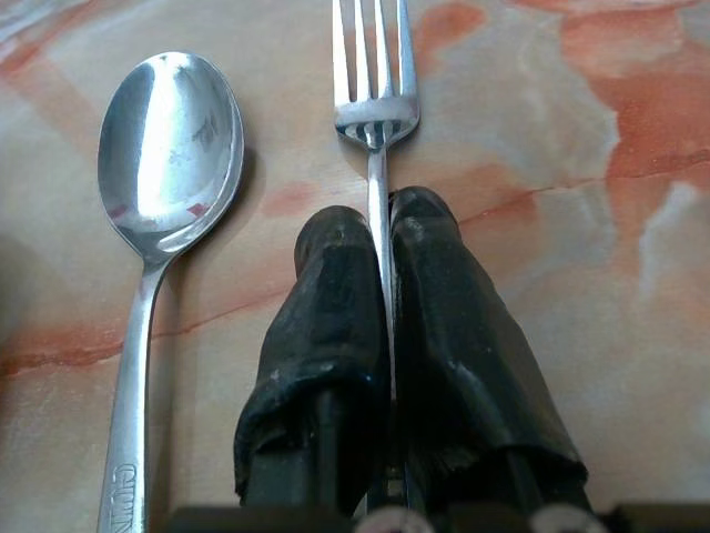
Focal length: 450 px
Q1. What's the camera's distance to point (149, 239)? (in cm) Return JSON.
A1. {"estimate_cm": 10.7}

Q2. Roughly how much farther back than the spoon located at (168, 156) is the fork located at (376, 107)? (in cm) Return JSON.
A2. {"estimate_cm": 2.1}

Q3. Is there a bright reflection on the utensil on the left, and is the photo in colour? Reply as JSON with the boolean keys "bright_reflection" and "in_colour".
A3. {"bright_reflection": true, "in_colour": true}

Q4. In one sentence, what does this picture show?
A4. A black two-fingered gripper is positioned around the handle of a silver fork, with a silver spoon lying to its left on a marble-patterned surface.

Q5. Which of point (46, 443) and point (661, 90) is the camera farther from? Return JSON.
A5. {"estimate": "point (661, 90)"}

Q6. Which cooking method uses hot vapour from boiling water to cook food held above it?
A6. Steaming

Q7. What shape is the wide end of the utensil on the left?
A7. Oval

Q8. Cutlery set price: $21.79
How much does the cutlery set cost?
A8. $21.79

